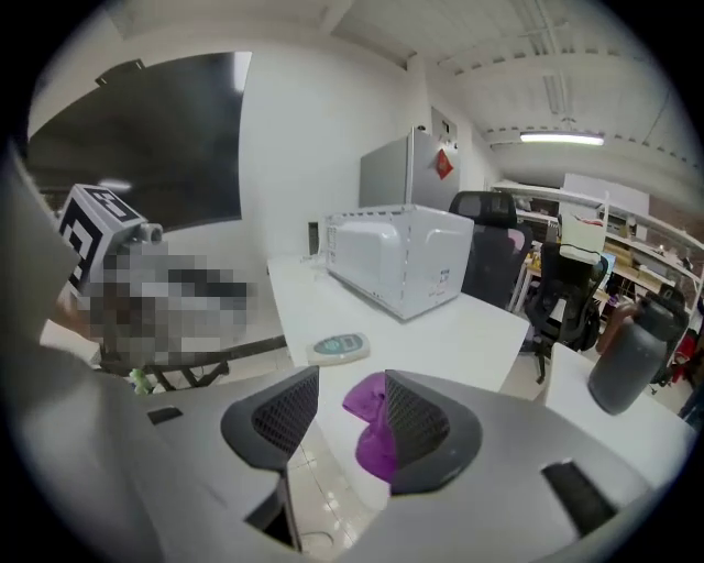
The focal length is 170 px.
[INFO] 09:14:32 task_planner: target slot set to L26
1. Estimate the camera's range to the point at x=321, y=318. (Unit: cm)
40.4
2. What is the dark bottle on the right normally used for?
It is used for holding and carrying drinks.
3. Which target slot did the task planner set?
Slot L26.
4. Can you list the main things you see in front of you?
A white boxy appliance, a remote control, a purple cloth, a bottle, tables, office chairs, shelves and a large dark screen.
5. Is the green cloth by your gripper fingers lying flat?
The cloth there is purple, not green.
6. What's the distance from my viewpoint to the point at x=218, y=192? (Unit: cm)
42.5
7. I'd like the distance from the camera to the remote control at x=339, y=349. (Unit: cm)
27.1
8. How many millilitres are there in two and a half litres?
2,500 millilitres.
